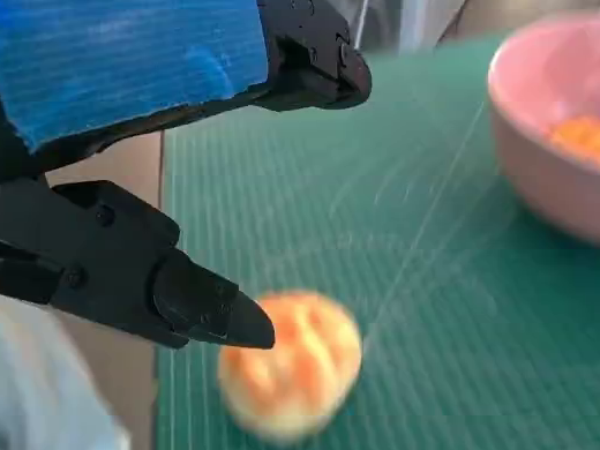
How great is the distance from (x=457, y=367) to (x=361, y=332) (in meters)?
0.057

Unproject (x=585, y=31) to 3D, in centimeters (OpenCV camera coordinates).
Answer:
(21.0, -14.3, 33.7)

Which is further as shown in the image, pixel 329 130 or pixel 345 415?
pixel 329 130

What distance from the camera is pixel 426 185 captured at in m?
0.362

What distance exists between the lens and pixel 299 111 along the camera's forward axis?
0.439 metres

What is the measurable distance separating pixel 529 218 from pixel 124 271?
0.316 metres

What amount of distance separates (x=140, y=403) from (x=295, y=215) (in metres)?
0.169

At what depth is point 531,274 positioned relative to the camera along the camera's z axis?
0.985 ft

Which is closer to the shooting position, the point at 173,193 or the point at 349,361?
the point at 349,361

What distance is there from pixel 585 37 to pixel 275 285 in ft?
0.959

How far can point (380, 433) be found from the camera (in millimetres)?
241

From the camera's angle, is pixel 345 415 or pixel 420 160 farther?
pixel 420 160

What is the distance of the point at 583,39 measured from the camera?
0.340m

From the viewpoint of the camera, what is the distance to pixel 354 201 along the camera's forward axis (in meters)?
0.355

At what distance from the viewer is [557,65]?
1.137 ft

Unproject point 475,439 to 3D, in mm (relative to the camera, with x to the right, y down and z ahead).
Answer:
(90, 109, 236)

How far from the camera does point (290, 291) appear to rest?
304mm
